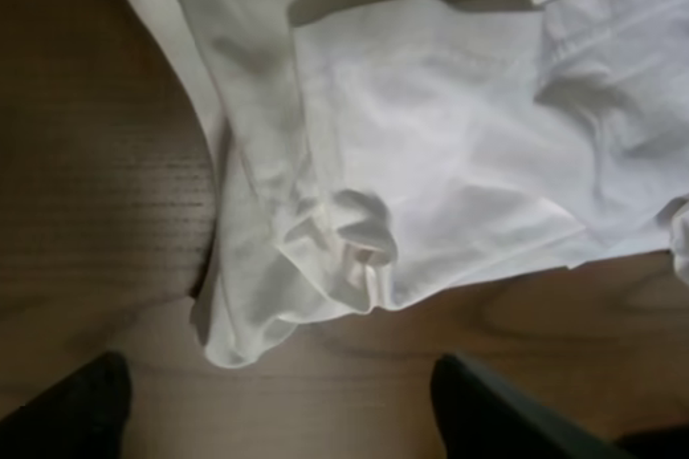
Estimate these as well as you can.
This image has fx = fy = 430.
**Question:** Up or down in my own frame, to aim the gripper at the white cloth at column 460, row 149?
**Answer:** Go up.

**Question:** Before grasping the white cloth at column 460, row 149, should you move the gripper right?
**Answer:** yes

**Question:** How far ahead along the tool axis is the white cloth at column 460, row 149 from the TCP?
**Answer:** 3.3 in along the approach axis.

